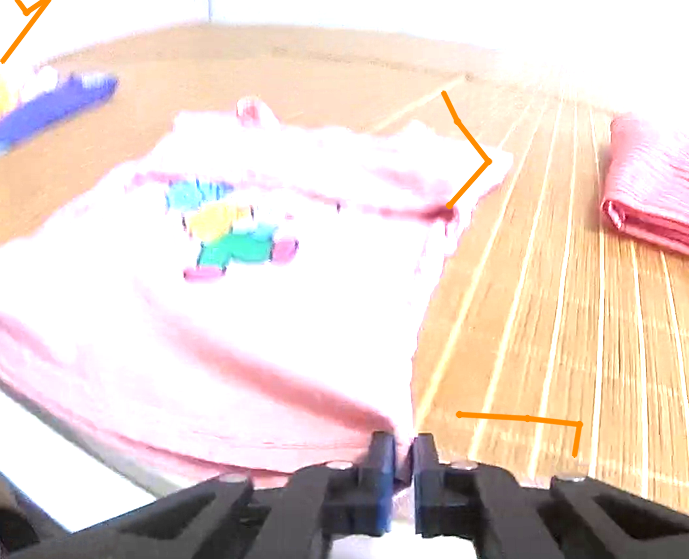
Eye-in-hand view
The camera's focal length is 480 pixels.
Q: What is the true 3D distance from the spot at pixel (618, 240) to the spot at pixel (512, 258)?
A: Approximately 107 millimetres.
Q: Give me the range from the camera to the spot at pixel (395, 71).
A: 841 millimetres or so.
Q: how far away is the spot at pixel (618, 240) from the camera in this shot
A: Around 336 millimetres.
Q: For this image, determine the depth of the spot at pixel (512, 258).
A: It's roughly 307 millimetres from the lens.
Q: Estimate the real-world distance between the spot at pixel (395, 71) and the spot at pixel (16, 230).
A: Somewhere around 697 millimetres.
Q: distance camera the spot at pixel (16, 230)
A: Roughly 357 millimetres from the viewpoint.
